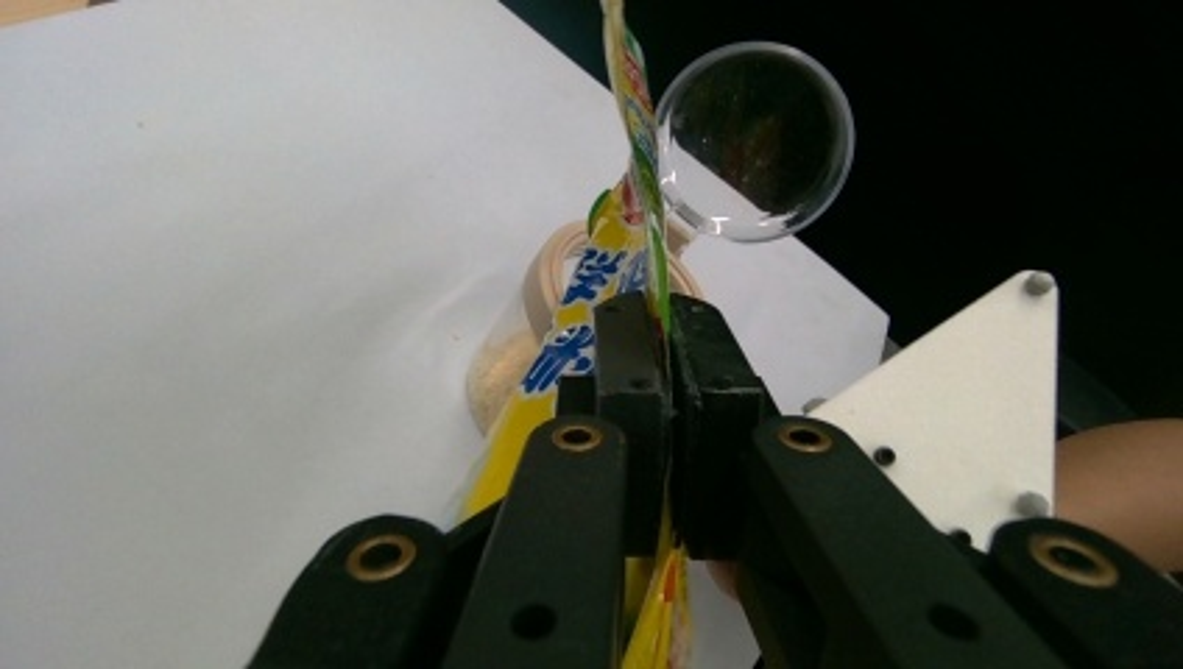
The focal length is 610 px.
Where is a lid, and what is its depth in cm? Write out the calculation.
Location: (754, 143)
Edge pixels: (756, 43), (756, 241)
Size in pixels = 241 - 43 = 198 px
True size ≈ 7.7 cm
Depth = focal length · true size / size in pixels = 610 · 7.7 / 198 = 23.7 cm
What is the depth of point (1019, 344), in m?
0.14
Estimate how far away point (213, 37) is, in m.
0.34
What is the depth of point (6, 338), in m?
0.22
